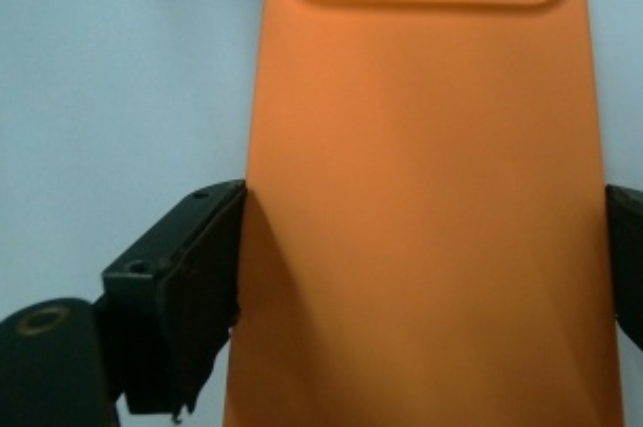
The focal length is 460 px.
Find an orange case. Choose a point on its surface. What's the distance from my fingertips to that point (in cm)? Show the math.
Where the fingertips would meet: pixel (412, 200), depth ≈ 11.2 cm
Orange case: pixel (428, 299), depth ≈ 7.8 cm
Forward = object depth - fingertip depth = 7.8 - 11.2 = -3.4 cm
Right of the fingertips ≈ 0.0 cm
Down from the fingertips ≈ 1.5 cm
Total distance = √(forward² + right² + down²) = √((-3.4)² + 0.0² + 1.5²) = 3.7 cm
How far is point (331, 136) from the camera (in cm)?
8.6
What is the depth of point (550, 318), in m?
0.077
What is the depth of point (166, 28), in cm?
13.3
